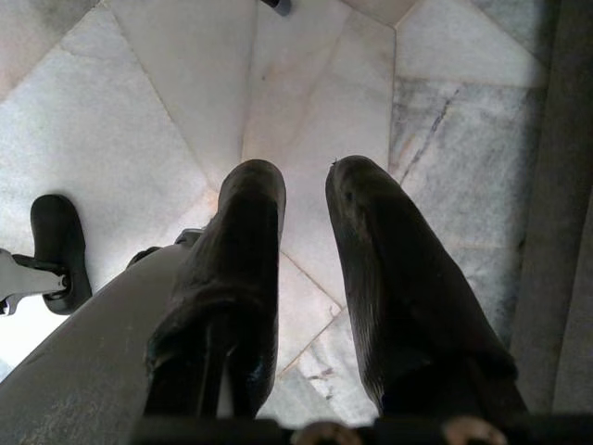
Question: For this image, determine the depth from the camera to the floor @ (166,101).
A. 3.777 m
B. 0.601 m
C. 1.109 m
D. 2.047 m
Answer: B

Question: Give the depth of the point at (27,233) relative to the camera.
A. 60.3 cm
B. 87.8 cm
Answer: A

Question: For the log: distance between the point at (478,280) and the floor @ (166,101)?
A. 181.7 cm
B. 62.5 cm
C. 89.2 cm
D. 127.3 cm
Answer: B

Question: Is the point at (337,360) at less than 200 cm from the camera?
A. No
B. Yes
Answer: B

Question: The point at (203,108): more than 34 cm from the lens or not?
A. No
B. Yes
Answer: B

